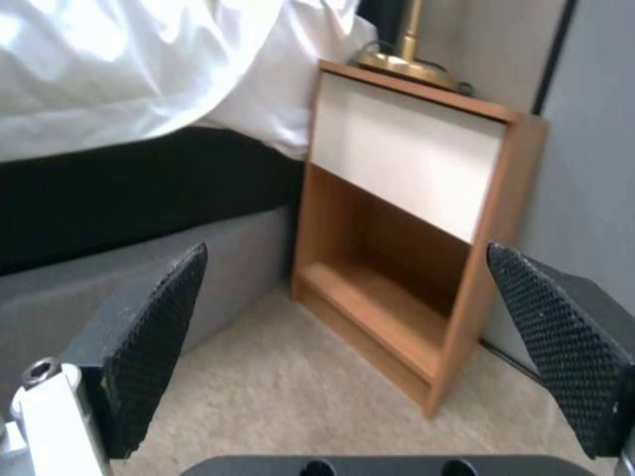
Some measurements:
**Let me know the depth of the point at x=102, y=326. [cm]**
7.8

**Could you figure out which of the point at x=36, y=105 and the point at x=602, y=334 is farther away?**
point at x=36, y=105

**Tell me which of the point at x=92, y=127 and the point at x=376, y=384 sits nearer to the lens.**
point at x=92, y=127

